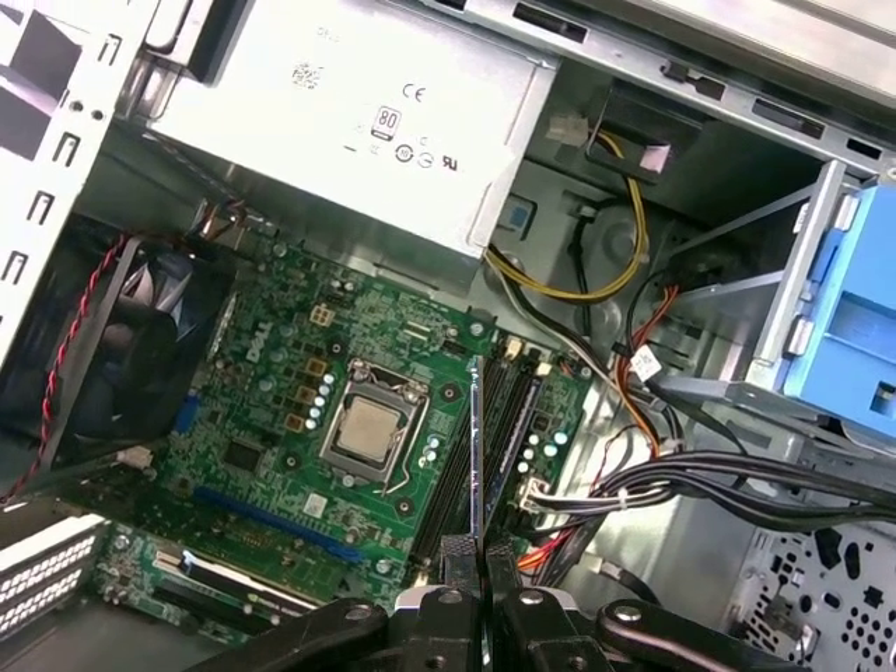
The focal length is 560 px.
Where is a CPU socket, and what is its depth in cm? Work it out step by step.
Location: (381, 412)
Edge pixels: (355, 475), (393, 373)
Apparent size = √((393 - 355)² + (475 - 373)²) = 109 px
True size ≈ 6.6 cm
Distance from the camera = focal length × true size / apparent size = 560 × 6.6 / 109 = 33.9 cm
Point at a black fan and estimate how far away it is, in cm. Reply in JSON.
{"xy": [137, 349], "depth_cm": 23.4}
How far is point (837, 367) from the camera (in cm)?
19.0
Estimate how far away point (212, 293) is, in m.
0.283
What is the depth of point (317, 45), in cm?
20.4
